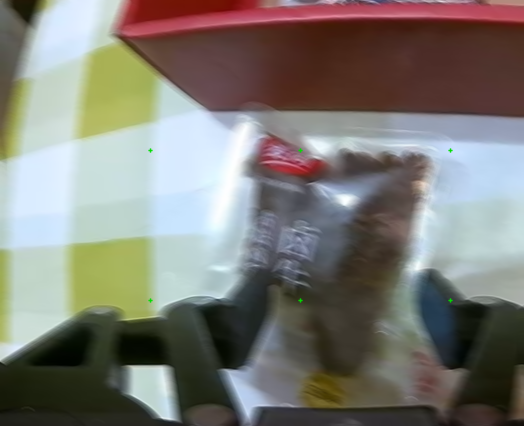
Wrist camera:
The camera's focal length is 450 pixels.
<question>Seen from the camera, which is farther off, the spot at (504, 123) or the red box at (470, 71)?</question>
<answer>the spot at (504, 123)</answer>
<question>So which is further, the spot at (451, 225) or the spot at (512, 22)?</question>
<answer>the spot at (451, 225)</answer>
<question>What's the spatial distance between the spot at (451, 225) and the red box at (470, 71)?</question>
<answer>58 millimeters</answer>
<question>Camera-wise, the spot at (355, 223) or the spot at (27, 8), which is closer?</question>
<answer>the spot at (355, 223)</answer>
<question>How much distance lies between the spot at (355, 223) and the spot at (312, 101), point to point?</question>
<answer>53 millimeters</answer>
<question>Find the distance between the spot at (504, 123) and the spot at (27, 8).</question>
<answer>541 millimeters</answer>
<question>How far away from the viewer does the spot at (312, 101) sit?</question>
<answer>173 millimeters</answer>
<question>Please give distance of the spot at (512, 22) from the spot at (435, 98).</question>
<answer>55 millimeters</answer>
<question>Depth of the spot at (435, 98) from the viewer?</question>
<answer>151 millimeters</answer>
